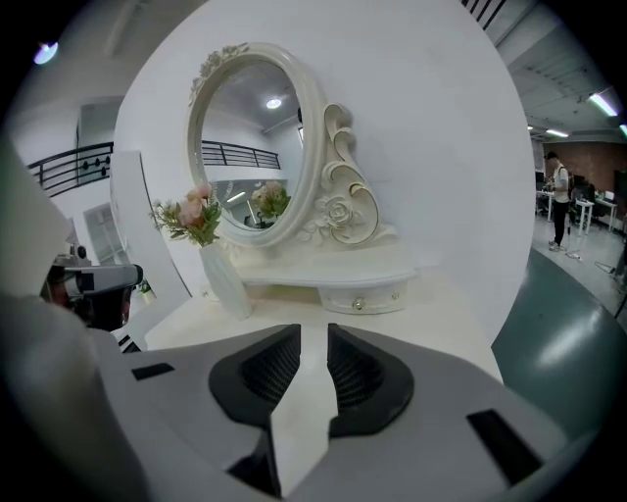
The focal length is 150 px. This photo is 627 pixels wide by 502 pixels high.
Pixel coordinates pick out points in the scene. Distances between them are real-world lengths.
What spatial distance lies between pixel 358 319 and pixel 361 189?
262 mm

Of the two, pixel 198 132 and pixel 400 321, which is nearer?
pixel 400 321

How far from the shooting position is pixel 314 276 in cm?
29.1

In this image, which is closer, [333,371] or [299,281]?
[333,371]

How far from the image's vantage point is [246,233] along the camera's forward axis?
1.471 ft

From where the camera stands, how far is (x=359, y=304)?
0.27 metres

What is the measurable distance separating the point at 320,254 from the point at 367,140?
29.7cm

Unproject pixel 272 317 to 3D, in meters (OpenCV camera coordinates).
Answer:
(-0.104, 0.161, 0.341)

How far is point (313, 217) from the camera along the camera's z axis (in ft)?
1.16

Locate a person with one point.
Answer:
(560, 201)

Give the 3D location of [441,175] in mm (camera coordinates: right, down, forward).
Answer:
(281, -171, 248)

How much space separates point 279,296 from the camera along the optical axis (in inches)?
16.26

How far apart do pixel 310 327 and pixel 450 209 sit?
414 mm

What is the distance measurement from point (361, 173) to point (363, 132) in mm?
93

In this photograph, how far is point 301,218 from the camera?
0.36 metres

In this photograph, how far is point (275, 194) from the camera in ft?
1.74

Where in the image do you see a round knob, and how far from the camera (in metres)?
[359,303], 0.266 metres

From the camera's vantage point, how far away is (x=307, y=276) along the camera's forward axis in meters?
0.29

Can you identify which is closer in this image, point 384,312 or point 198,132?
point 384,312
